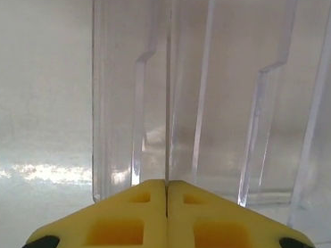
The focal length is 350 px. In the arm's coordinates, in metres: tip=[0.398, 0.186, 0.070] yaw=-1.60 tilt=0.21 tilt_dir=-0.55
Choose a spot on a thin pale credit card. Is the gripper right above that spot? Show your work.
Thin pale credit card: pixel (167, 90)
Spot straight below the gripper: (154, 119)
Error right in the picture: about 0.005 m
Error up in the picture: about 0.012 m
Picture right, in the arm's axes = (cos(yaw), sin(yaw)) = (cos(-1.60), sin(-1.60)) = (-0.029, -1.000)
Picture up, in the arm's axes = (-sin(yaw), cos(yaw)) = (1.000, -0.029)
Move = error right * picture right + error up * picture up = 0.005 * (-0.029, -1.000) + 0.012 * (1.000, -0.029) = (0.012, -0.005) m
Goal = tip + move = (0.398, 0.186) + (0.012, -0.005) = (0.410, 0.181) m
Distance to move = sqrt(0.012^2 + (-0.005)^2) = 0.013 m
Lined up (within 0.02 m)? 0.013 < 0.02, so yes
